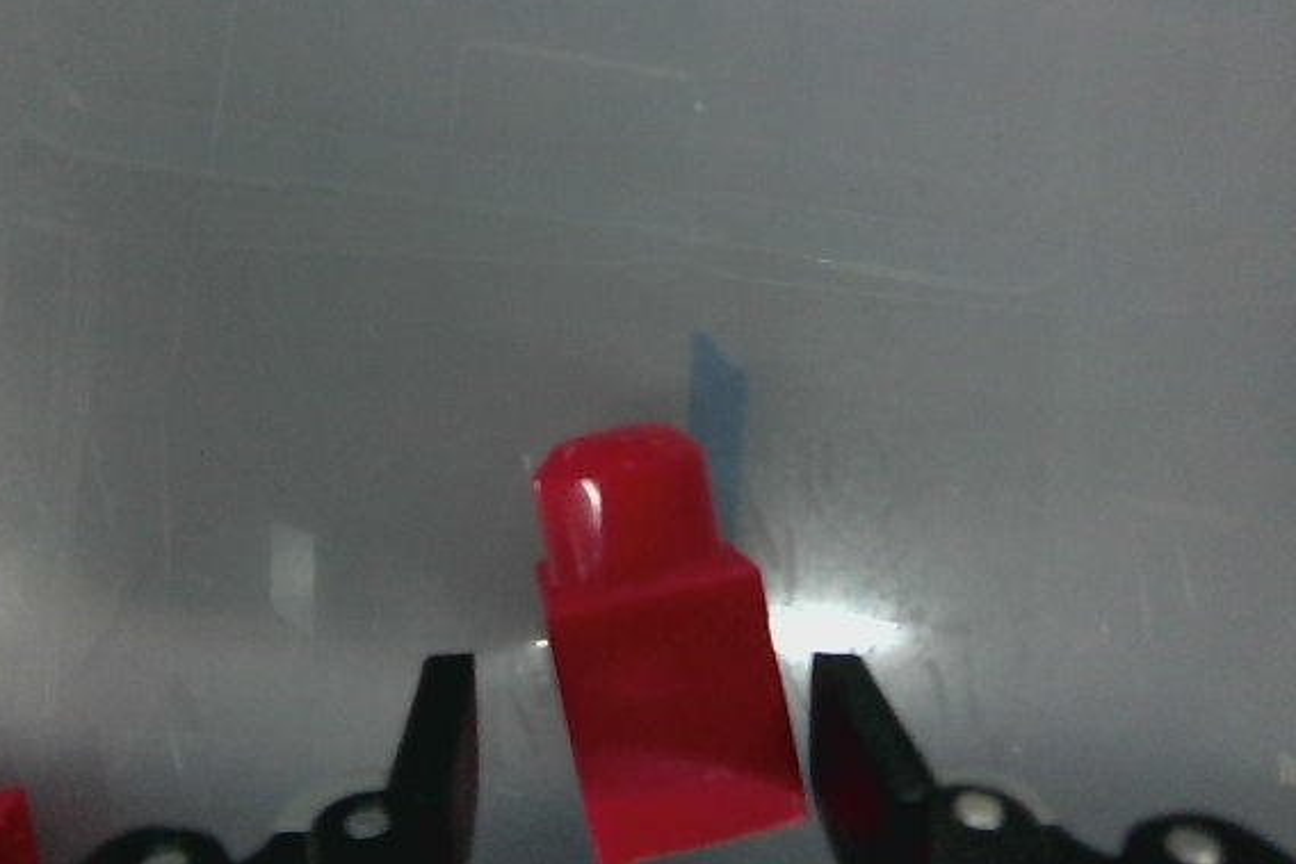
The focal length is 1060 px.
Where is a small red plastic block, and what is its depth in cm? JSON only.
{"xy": [653, 605], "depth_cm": 14.9}
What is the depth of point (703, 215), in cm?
18.2
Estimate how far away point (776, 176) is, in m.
0.184
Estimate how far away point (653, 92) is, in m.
0.181
